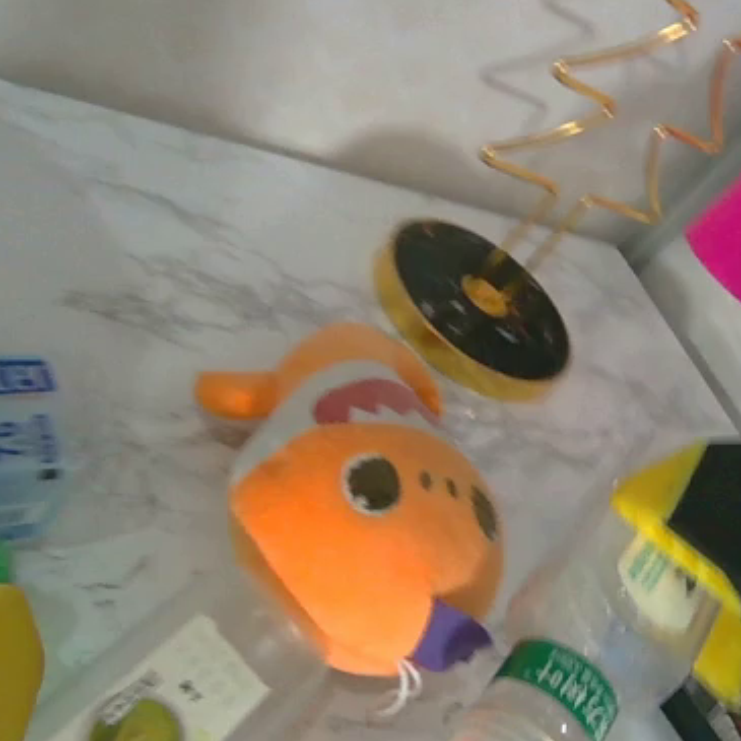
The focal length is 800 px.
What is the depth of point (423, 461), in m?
0.298
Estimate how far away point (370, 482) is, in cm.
28.1
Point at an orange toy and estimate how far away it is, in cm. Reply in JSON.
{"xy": [364, 518], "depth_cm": 27.4}
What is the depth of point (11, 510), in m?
0.259
